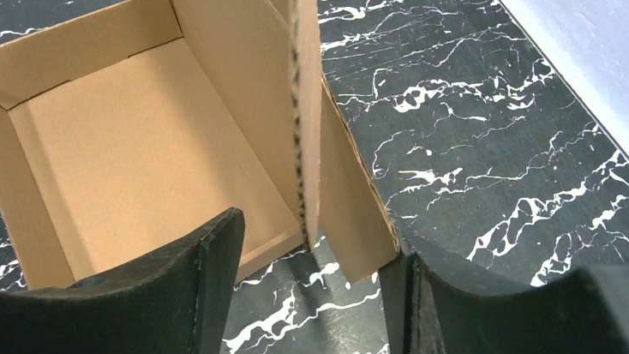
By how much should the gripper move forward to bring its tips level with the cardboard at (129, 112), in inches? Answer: 7.6 in
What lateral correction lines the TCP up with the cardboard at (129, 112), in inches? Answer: left: 7.0 in
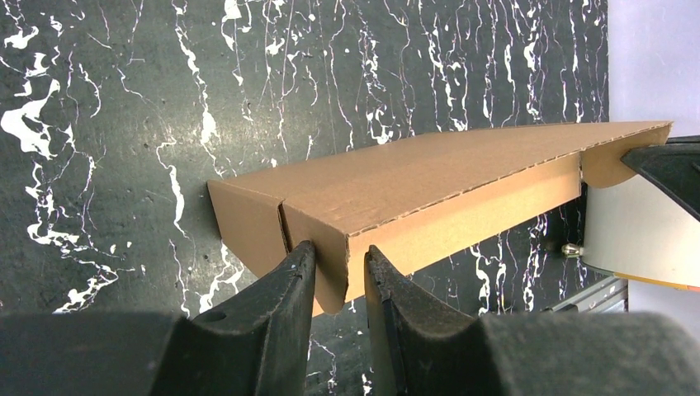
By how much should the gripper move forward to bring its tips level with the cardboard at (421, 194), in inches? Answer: 1.0 in
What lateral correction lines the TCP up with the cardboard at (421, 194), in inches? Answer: right: 1.5 in
